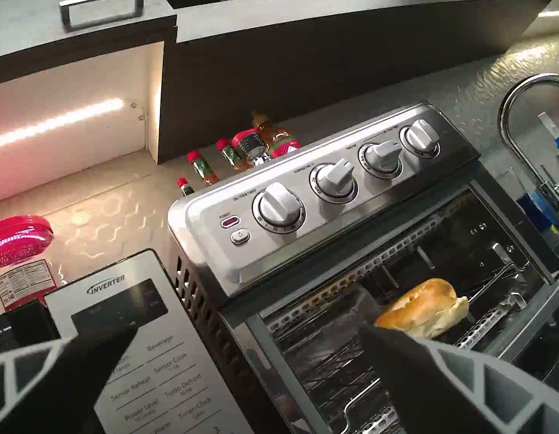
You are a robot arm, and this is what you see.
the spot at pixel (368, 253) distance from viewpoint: 38 centimeters
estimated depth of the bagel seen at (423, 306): 35 centimeters
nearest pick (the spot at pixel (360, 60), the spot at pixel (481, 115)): The spot at pixel (360, 60)
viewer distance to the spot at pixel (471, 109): 122 centimeters
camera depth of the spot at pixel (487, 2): 99 centimeters
